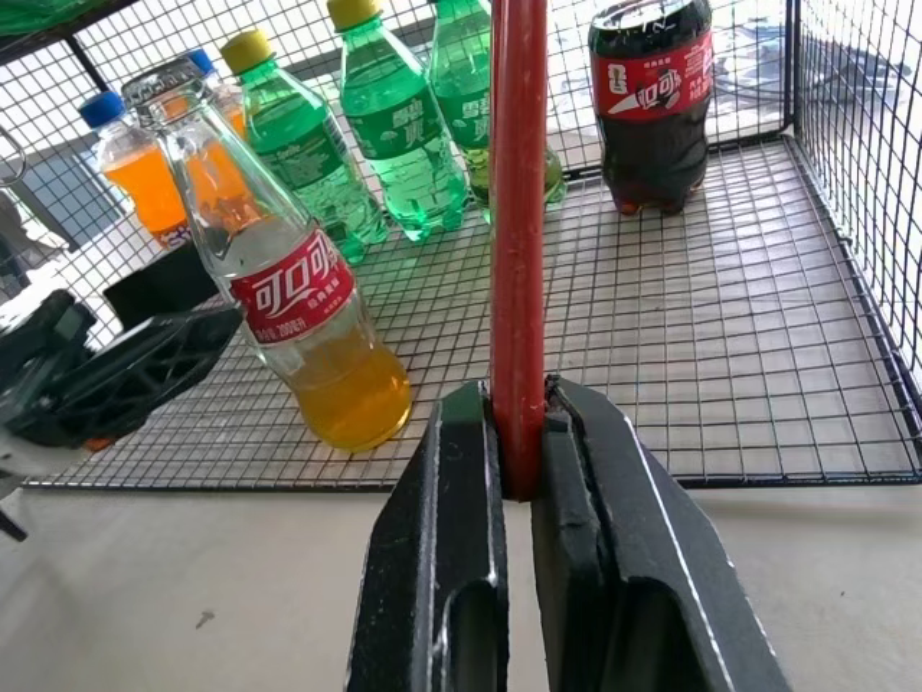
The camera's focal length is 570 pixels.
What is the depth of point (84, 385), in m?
0.206
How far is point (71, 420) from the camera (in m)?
0.206
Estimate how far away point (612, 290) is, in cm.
30.6
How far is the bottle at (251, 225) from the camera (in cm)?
23.9
